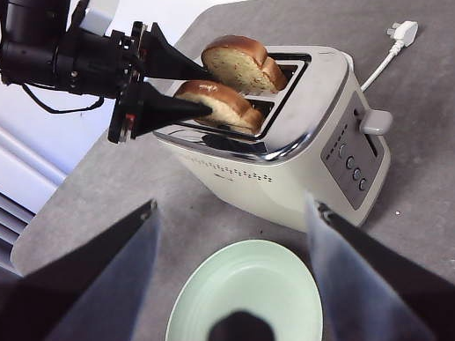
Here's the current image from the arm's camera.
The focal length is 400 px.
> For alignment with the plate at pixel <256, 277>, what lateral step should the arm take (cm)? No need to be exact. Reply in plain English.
Measured sideways from the fingers, the position of the plate at pixel <256, 277> is 3 cm to the right.
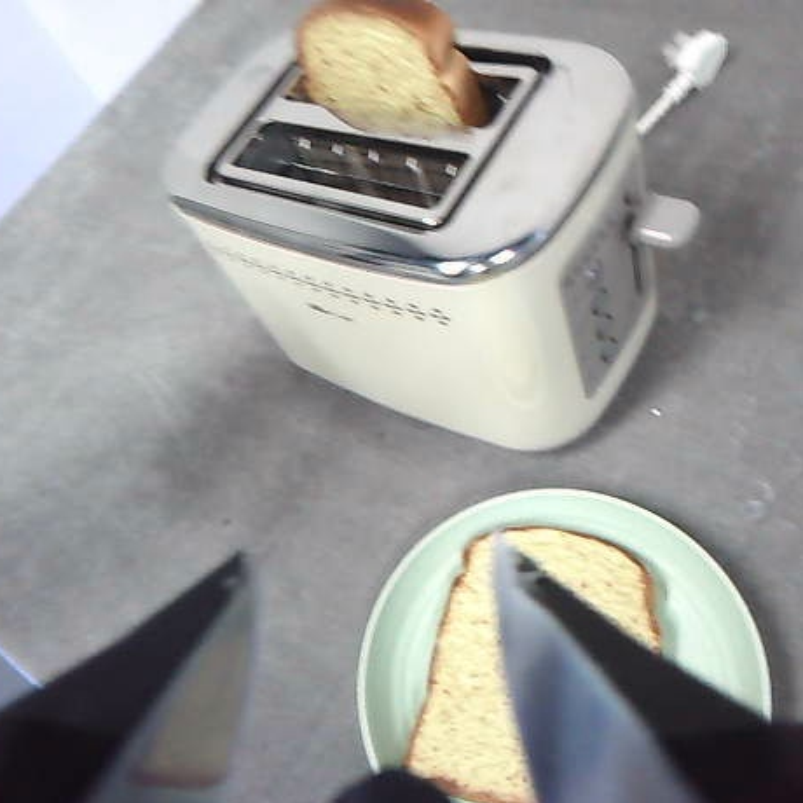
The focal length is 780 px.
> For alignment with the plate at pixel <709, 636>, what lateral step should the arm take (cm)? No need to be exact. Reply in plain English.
Measured sideways from the fingers, the position of the plate at pixel <709, 636> is 16 cm to the right.
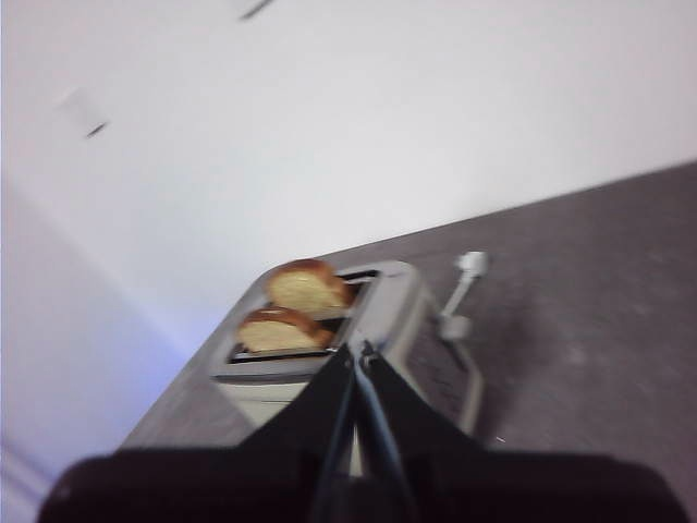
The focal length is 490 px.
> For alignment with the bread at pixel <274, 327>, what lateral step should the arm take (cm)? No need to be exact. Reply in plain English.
Measured sideways from the fingers, the position of the bread at pixel <274, 327> is 8 cm to the left.
